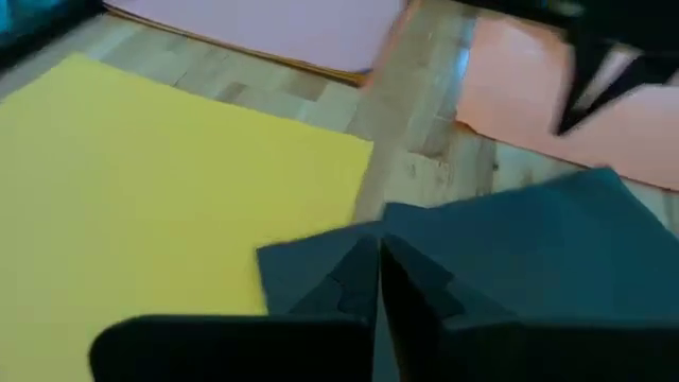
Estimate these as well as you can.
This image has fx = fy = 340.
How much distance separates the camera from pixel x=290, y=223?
Roughly 0.244m.
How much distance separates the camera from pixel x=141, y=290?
Roughly 0.207m.
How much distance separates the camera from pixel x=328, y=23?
Roughly 0.406m.
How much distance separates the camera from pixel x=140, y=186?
Roughly 0.250m.
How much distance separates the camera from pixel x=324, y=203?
Roughly 0.257m.
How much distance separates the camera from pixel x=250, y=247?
Roughly 0.230m.
